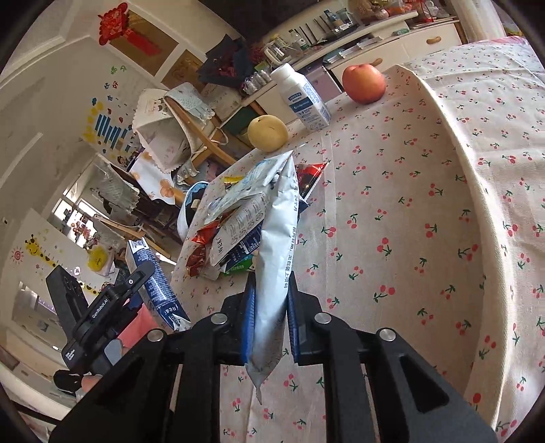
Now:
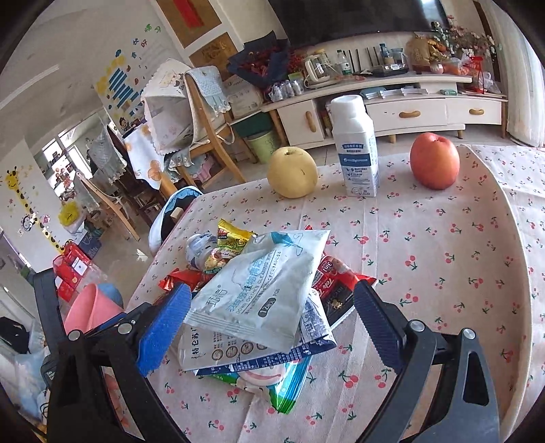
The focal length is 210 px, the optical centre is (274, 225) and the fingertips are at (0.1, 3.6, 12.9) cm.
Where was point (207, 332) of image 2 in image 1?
[226, 233]
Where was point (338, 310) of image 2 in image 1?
[307, 188]
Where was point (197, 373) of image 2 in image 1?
[226, 270]
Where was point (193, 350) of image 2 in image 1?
[219, 249]
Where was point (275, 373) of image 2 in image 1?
[275, 241]
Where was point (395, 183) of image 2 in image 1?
[342, 111]
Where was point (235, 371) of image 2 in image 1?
[249, 253]
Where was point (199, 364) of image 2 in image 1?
[223, 253]
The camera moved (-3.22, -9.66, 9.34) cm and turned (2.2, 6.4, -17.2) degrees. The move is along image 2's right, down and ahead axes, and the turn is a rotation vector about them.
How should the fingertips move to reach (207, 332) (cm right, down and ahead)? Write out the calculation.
Same point in image 1: (226, 233)
Lens distortion: too large to triangulate
Estimated depth ≈ 16.4 cm
Right of the camera ≈ -5.9 cm
Down from the camera ≈ 9.5 cm
Offset = (right, down, depth) - fingertips = (-5.9, 9.5, 16.4) - (0.1, 3.6, 12.9) = (-6.0, 5.9, 3.5) cm
Between the fingers? no
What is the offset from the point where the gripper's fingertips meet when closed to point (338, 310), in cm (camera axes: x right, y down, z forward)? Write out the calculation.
Same point in image 1: (307, 188)
Lens distortion: too large to triangulate
Estimated depth ≈ 15.7 cm
Right of the camera ≈ 5.3 cm
Down from the camera ≈ 6.9 cm
Offset = (right, down, depth) - fingertips = (5.3, 6.9, 15.7) - (0.1, 3.6, 12.9) = (5.2, 3.3, 2.8) cm
Between the fingers? no
